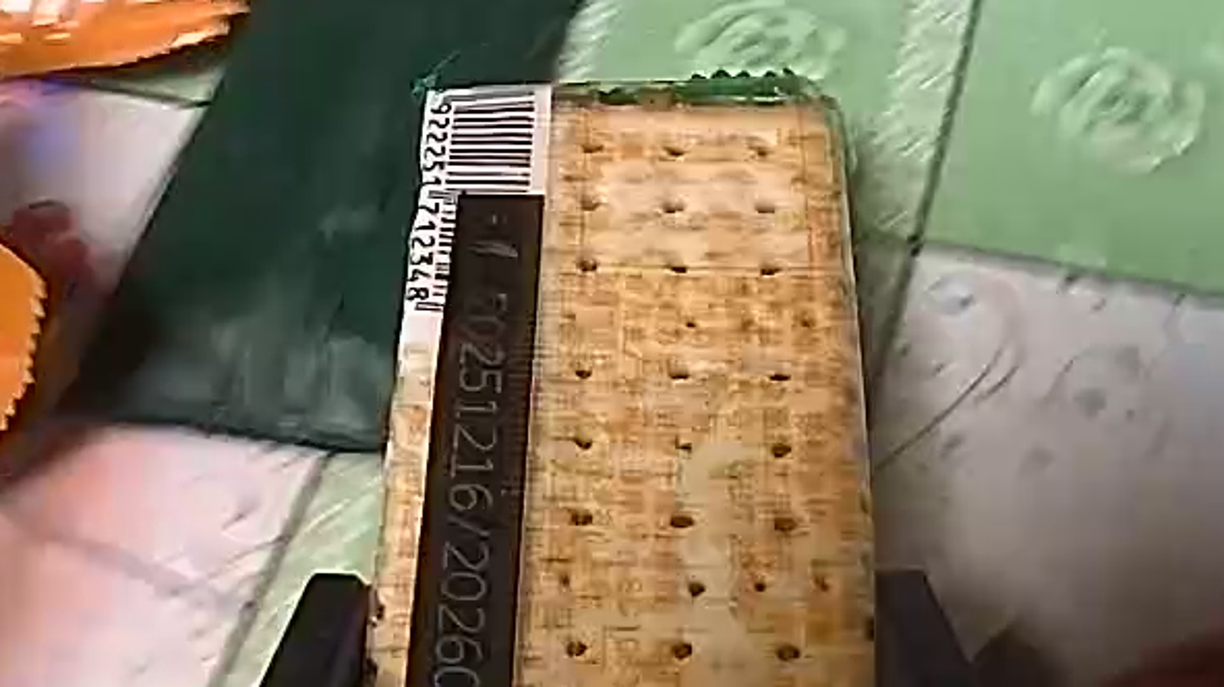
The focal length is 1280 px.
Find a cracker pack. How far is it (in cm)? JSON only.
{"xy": [630, 512], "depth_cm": 11.4}
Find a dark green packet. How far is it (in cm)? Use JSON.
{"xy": [351, 181], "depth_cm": 16.9}
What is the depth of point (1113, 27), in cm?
16.8
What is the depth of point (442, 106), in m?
0.140
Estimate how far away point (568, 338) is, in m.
0.125
